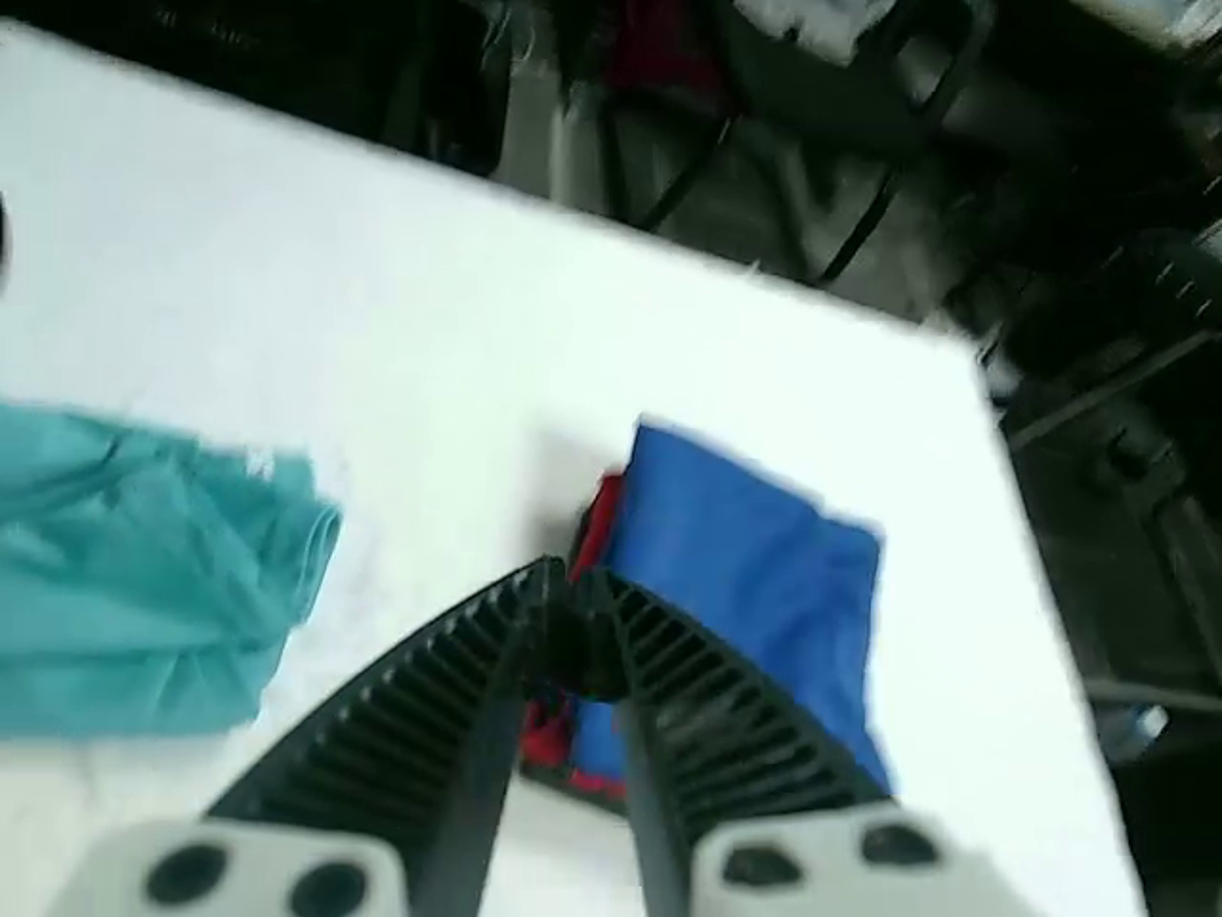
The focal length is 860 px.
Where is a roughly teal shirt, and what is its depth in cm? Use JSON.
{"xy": [163, 558], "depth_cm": 32.4}
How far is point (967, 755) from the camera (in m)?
0.475
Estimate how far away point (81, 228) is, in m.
0.424
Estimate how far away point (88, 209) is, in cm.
43.1
